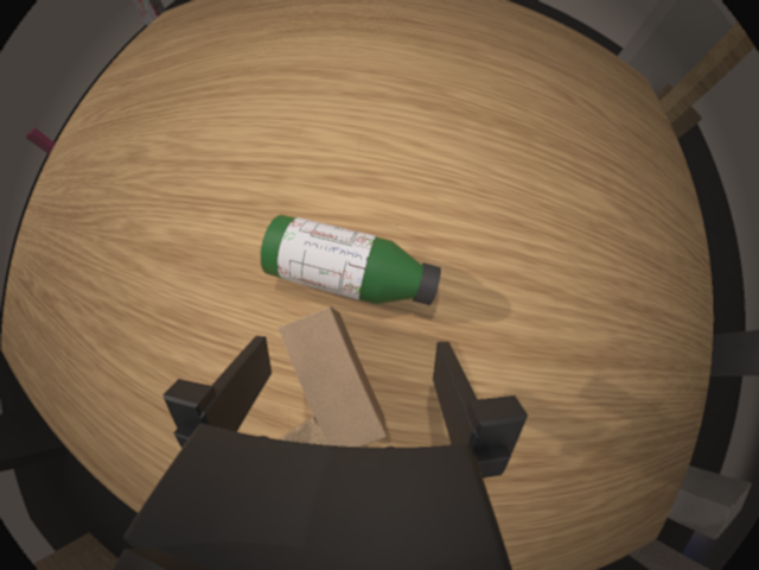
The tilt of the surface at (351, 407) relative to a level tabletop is 0 degrees.
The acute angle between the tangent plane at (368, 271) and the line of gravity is 73 degrees.
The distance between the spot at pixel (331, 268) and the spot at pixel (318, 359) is 2.3 inches.
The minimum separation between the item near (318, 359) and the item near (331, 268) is 0.4 inches.
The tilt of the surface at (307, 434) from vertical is 90 degrees.
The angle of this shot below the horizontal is 80 degrees.
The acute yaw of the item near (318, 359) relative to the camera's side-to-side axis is 67 degrees.
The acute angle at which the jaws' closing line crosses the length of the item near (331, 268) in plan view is 14 degrees.
